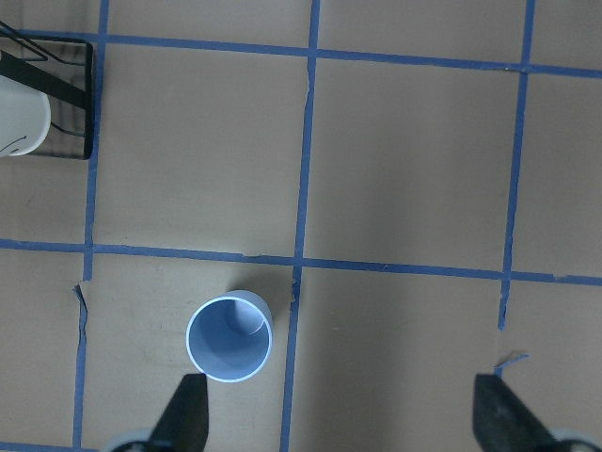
(1) Would the hand remain short of the cup at (229, 331) following a 21 centimeters forward move along its axis?
Solution: yes
